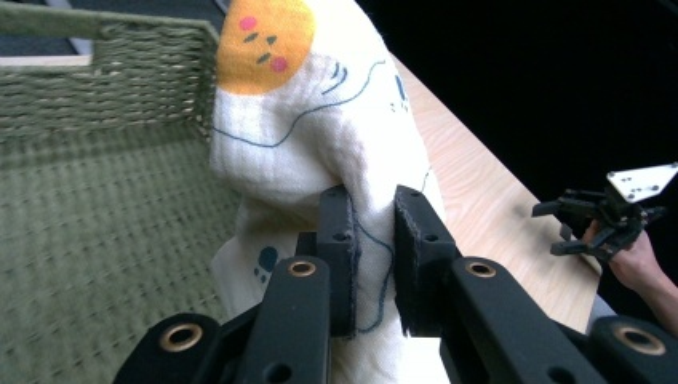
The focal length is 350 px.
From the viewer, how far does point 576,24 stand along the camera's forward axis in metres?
0.698

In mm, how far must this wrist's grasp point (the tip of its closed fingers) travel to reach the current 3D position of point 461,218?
421

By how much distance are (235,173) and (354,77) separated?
4.7cm

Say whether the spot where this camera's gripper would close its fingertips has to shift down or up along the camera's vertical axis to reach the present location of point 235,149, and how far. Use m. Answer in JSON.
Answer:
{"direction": "up", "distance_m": 0.020}

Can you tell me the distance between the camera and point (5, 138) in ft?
0.899

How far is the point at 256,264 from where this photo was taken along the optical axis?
0.483 feet

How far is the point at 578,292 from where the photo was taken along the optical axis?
52.5 cm

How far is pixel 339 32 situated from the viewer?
9.8 cm

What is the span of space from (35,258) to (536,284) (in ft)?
1.827

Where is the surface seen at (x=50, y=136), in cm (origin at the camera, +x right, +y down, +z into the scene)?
(-24.4, -4.7, 29.0)

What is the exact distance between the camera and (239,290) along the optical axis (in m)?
0.154

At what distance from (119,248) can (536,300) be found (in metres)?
0.492

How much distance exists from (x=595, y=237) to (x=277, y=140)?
55.0 centimetres

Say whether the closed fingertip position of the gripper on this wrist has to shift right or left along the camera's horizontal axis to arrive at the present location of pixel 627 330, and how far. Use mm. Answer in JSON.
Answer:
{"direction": "right", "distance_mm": 37}

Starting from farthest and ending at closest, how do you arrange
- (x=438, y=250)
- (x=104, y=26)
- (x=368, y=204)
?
(x=104, y=26)
(x=368, y=204)
(x=438, y=250)

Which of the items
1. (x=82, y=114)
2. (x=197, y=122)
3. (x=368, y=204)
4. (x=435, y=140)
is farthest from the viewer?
(x=435, y=140)

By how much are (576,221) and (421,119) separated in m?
0.321

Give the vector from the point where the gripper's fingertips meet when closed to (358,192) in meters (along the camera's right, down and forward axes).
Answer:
(-0.004, -0.007, -0.017)

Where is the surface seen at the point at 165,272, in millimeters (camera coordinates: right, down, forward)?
(-135, 62, 268)

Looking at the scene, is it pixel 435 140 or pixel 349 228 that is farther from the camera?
pixel 435 140

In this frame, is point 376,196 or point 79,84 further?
point 79,84

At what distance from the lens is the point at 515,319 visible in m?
0.057

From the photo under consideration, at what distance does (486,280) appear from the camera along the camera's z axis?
0.067m

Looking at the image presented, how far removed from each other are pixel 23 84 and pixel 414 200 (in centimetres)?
31.2

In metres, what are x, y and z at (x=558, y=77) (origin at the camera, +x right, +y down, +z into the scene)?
(0.470, -0.246, 0.738)

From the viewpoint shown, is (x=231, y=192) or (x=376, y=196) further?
(x=231, y=192)

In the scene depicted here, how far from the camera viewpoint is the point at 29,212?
0.251 metres
